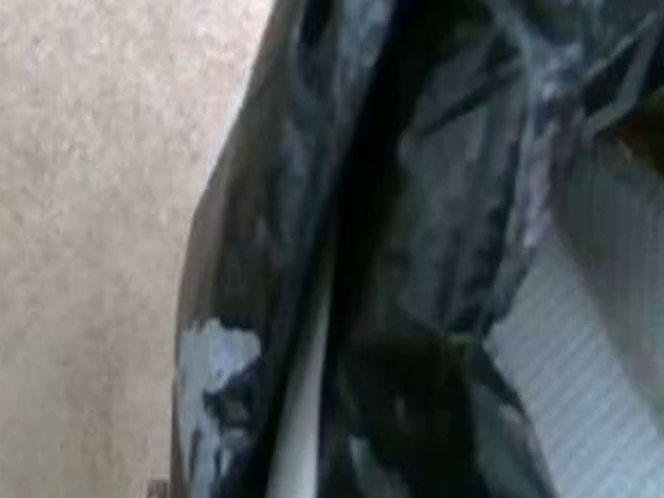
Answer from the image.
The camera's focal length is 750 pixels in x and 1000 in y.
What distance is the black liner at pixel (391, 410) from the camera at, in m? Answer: 0.082 metres
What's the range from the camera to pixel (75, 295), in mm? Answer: 383 millimetres
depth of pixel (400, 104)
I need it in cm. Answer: 8.4 centimetres
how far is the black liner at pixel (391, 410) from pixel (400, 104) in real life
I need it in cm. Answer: 2.5 centimetres
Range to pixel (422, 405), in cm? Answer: 8.2 centimetres
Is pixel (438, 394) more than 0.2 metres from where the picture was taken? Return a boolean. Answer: false
